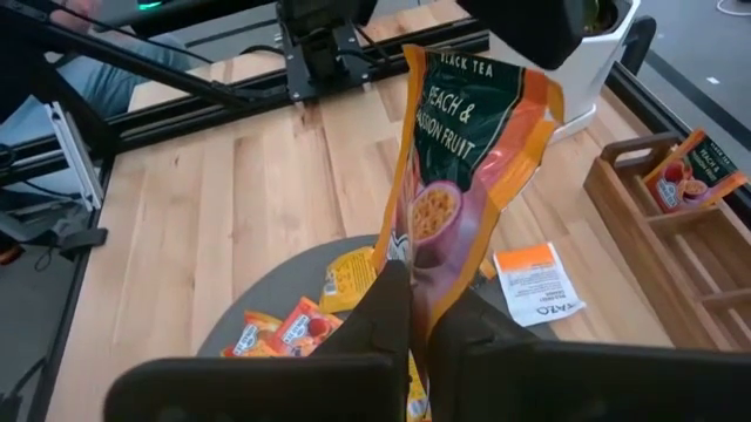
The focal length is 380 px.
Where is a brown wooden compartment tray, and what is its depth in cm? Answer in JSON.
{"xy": [687, 246], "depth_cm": 36.0}
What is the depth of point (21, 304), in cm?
140.6
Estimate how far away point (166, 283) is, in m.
0.443
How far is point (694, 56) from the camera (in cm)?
164.9
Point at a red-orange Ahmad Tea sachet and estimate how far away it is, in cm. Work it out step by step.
Pixel: (697, 175)
Opposite edges: (669, 155), (712, 203)
Span in pixels = sqrt((712 - 669)^2 + (203 - 155)^2) = 64 px
Actual span: about 6.2 cm
Depth = focal length * actual span / span in pixels = 380 * 6.2 / 64 = 36.8 cm
